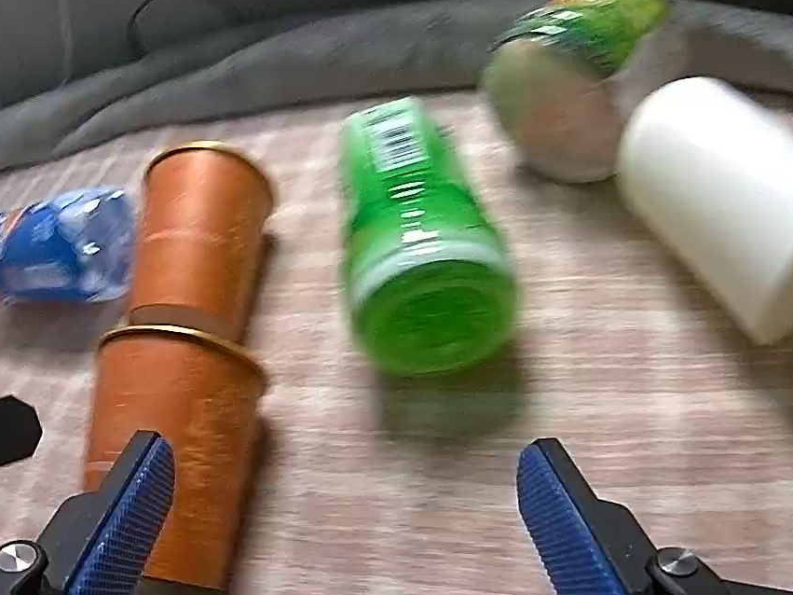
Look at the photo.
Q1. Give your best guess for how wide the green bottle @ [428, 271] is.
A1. Roughly 2.1 in

